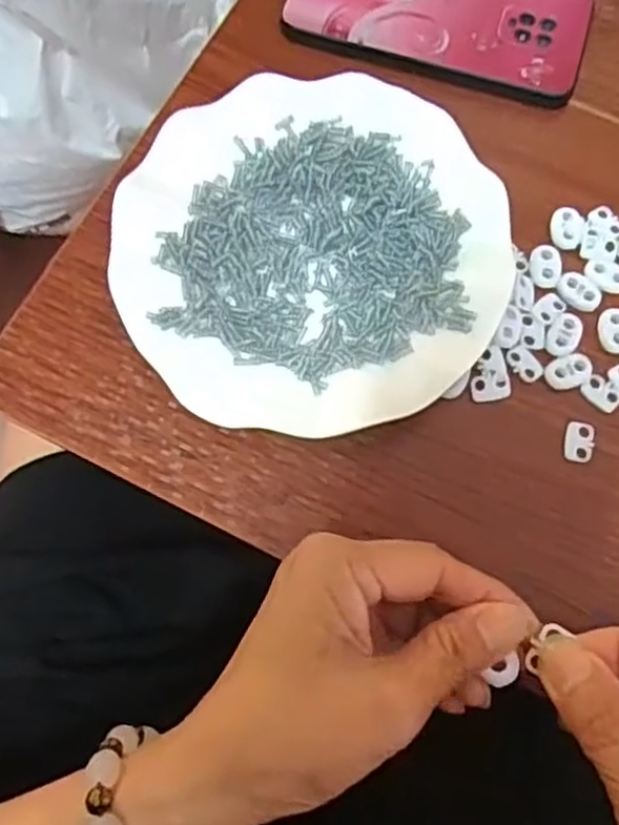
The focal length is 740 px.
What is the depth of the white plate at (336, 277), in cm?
35.7
